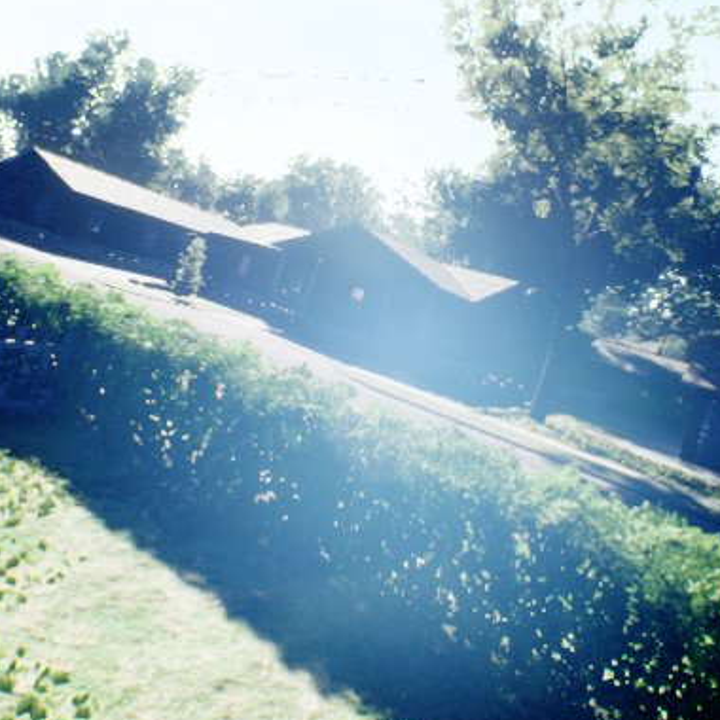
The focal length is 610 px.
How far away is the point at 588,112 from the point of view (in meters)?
23.4

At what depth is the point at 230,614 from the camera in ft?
18.7

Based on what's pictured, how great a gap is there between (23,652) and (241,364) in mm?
3596

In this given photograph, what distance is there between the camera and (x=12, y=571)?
5.39m

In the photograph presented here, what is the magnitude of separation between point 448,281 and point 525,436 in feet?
48.7

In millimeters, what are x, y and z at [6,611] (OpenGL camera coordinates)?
(-2588, -1784, -4912)

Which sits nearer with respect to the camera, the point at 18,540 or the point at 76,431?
the point at 18,540

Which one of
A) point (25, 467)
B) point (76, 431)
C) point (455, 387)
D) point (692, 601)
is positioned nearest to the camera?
point (692, 601)

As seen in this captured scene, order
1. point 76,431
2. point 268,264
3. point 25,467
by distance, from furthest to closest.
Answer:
point 268,264, point 76,431, point 25,467

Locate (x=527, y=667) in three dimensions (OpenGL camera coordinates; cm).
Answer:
(143, -253, -556)

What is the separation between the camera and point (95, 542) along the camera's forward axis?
6213 mm

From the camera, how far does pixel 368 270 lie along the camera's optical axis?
107 feet

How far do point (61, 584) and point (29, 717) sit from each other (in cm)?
146

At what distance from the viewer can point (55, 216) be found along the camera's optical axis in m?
43.2

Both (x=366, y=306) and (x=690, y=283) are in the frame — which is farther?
(x=690, y=283)

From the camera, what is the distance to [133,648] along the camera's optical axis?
4923mm

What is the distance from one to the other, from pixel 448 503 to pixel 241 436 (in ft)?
8.47

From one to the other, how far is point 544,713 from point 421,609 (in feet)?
4.30

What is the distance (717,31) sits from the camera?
18.1 meters

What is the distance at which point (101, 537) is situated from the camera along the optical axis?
6345mm

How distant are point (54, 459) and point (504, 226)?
4557cm

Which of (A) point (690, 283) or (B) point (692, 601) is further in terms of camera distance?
(A) point (690, 283)

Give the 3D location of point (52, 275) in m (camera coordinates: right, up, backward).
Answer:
(-5.42, 1.56, -10.78)
